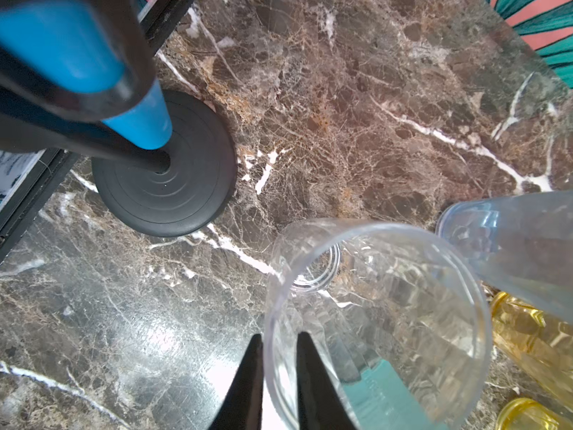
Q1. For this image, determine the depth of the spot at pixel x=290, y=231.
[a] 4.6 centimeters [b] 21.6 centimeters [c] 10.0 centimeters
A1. b

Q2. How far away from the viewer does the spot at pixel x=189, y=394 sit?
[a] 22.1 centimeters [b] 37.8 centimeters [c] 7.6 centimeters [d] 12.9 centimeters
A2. a

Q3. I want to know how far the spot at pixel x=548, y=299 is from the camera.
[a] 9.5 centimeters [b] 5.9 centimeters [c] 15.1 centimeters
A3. c

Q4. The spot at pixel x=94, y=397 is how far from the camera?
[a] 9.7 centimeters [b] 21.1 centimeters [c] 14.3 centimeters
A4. b

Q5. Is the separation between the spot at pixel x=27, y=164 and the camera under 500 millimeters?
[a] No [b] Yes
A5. b

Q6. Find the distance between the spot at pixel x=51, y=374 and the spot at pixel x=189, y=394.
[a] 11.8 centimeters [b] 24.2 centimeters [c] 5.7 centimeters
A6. a

